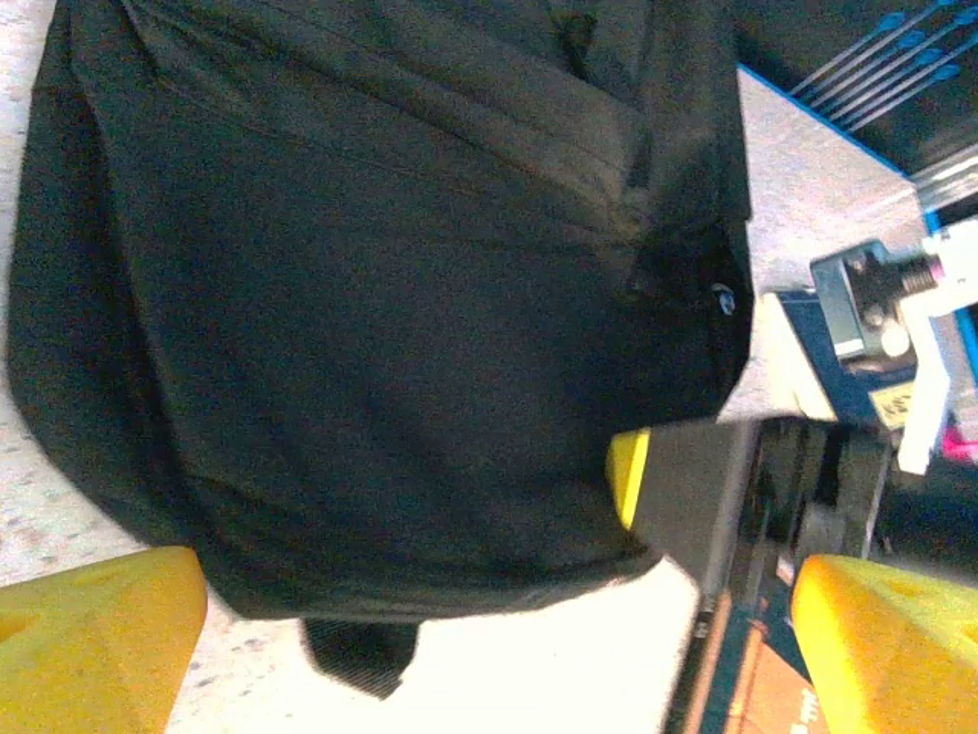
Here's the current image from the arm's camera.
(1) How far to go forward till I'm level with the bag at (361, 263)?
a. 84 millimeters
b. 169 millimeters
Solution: b
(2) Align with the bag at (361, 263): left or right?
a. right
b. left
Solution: b
